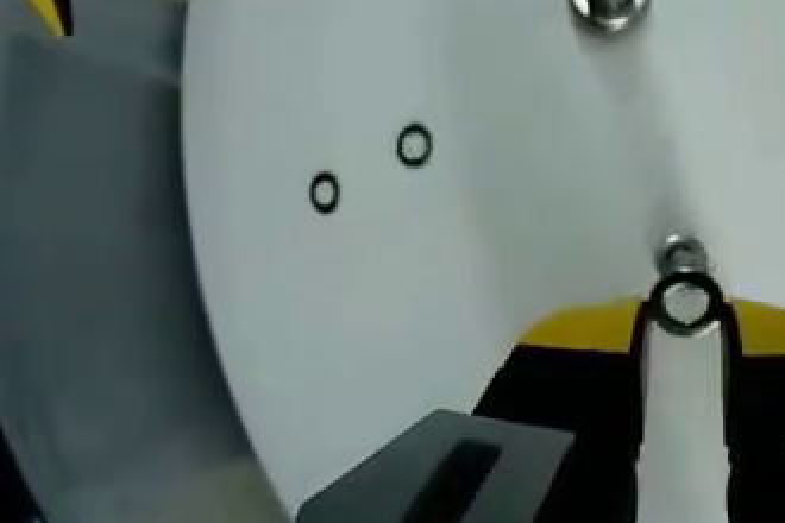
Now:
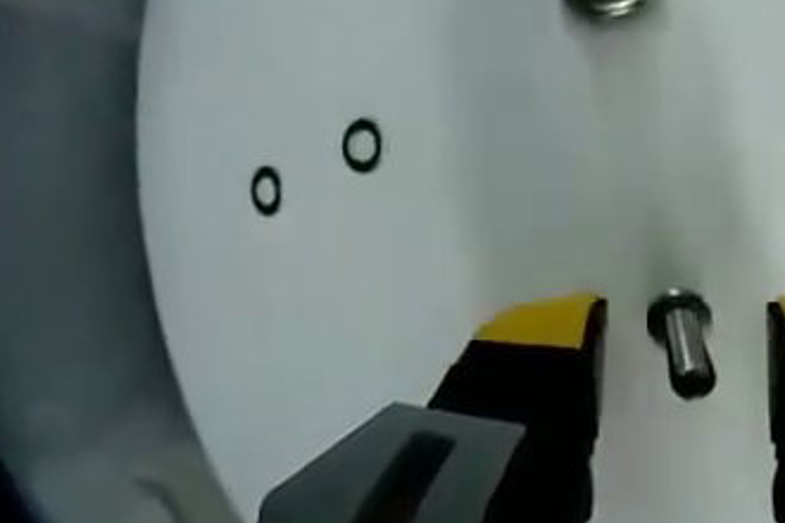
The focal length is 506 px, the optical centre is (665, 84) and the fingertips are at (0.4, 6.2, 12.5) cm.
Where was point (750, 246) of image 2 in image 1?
[737, 235]
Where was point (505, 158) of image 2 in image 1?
[533, 150]
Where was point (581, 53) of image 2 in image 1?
[591, 64]
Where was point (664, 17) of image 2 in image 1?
[655, 30]
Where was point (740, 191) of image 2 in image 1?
[724, 176]
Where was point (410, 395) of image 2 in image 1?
[453, 401]
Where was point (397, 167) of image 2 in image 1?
[442, 167]
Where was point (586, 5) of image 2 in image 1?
[594, 22]
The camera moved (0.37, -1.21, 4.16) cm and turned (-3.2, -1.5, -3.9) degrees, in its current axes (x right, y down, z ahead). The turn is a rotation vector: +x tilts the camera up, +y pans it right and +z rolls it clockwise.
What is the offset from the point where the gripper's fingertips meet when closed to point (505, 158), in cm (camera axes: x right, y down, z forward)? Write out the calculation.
Match in image 1: (533, 150)
Lens distortion: small
Without the rotation = (533, 150) rotated by (3.2, 1.5, 3.9) degrees = (545, 113)
Disparity in y = 113 - 158 = -45 px
Pixels from centre = 113 - 84 = 29 px
Depth = (focal length · move down - pixels from centre · move ahead) / disparity = (506 · (-1.21) - 29 · 4.16) / (-45) = (-612.26 - 120.64) / (-45) = -732.9 / (-45) = 16.3 cm
Right of the camera ≈ -5.4 cm
Down from the camera ≈ 2.5 cm
From the fingertips = (right, down, depth) - fingertips = (-5.4, 2.5, 16.3) - (0.4, 6.2, 12.5) = (-5.8, -3.7, 3.8) cm
Would the fingertips close on that exact spot? no
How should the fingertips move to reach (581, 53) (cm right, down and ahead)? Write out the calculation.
Match in image 1: (591, 64)
Lens distortion: small
Without the rotation = (591, 64) rotated by (3.2, 1.5, 3.9) degrees = (607, 31)
Disparity in x = 607 - 581 = 26 px
Pixels from centre = 607 - 665 = -58 px
Depth = (focal length · move right - pixels from centre · move ahead) / disparity = (506 · 0.37 - (-58) · 4.16) / 26 = (187.22 - (-241.28)) / 26 = 428.5 / 26 = 16.5 cm
Right of the camera = (x - centre x) · depth / focal length = (581 - 665) · 16.5 / 506 = -2.7 cm
Down from the camera = (y - centre y) · depth / focal length = (53 - 84) · 16.5 / 506 = -1.0 cm
From the fingertips = (right, down, depth) - fingertips = (-2.7, -1.0, 16.5) - (0.4, 6.2, 12.5) = (-3.1, -7.2, 4.0) cm
Would the fingertips close on that exact spot? no
